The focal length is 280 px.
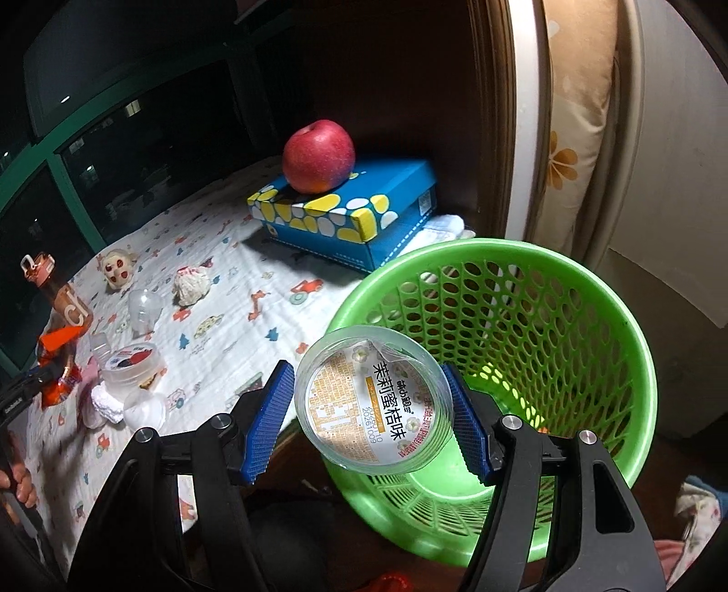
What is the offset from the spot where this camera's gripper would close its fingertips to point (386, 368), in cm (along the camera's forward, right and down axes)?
(-2.6, 0.6, -0.9)

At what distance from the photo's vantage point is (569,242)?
0.622 metres

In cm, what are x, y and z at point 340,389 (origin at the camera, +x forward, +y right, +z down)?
(10.6, -1.0, 3.7)

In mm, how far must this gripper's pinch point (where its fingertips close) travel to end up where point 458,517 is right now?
175

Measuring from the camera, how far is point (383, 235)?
0.296 m

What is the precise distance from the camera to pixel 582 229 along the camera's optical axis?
0.603m

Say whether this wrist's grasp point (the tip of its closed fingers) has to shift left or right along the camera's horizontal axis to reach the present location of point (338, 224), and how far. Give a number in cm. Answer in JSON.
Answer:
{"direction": "left", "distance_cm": 2.9}

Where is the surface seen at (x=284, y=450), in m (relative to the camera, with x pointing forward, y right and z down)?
(0.231, -0.079, 0.149)

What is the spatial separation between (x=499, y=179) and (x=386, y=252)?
17.8 cm

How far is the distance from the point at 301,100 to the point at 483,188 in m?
0.572

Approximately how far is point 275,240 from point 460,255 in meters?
0.296

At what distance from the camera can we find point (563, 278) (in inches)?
8.74

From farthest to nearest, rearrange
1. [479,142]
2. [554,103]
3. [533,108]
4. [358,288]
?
[533,108], [554,103], [479,142], [358,288]

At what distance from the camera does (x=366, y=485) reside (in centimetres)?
13.4

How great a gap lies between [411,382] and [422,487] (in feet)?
0.962

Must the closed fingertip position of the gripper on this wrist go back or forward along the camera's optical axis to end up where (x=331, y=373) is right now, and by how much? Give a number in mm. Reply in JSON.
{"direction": "back", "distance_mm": 21}

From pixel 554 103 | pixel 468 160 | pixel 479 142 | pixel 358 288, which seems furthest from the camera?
pixel 554 103

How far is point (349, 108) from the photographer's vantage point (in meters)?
0.360

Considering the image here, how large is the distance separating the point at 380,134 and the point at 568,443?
0.407m

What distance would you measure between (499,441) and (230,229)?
56.2 centimetres

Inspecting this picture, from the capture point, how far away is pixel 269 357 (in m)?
0.268

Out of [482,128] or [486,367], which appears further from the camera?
[486,367]

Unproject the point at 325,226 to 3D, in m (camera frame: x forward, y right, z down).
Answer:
(0.291, -0.044, -0.073)

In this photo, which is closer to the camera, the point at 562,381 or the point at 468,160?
the point at 562,381

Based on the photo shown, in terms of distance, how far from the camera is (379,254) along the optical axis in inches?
12.02

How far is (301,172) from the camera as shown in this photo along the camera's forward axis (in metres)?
0.280
